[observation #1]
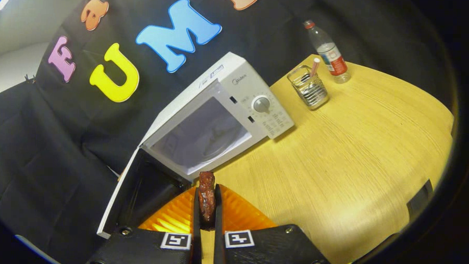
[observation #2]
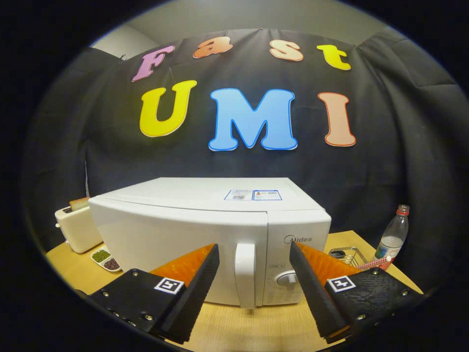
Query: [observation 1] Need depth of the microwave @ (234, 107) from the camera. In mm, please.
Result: roughly 418 millimeters
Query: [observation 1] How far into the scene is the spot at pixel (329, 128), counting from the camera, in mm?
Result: roughly 375 millimeters
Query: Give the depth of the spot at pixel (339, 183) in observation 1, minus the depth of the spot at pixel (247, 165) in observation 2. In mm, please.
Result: -349 millimeters
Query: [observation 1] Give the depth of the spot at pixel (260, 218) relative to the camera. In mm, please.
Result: roughly 90 millimeters
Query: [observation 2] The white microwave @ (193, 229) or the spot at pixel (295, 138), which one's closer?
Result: the white microwave @ (193, 229)
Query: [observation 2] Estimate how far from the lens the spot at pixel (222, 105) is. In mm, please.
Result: roughly 604 millimeters
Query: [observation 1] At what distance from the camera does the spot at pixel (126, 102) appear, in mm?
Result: roughly 782 millimeters
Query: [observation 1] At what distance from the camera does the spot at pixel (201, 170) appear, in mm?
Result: roughly 539 millimeters
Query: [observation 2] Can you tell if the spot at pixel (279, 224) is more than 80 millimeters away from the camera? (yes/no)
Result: yes
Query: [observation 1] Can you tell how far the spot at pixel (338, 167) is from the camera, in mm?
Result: roughly 298 millimeters
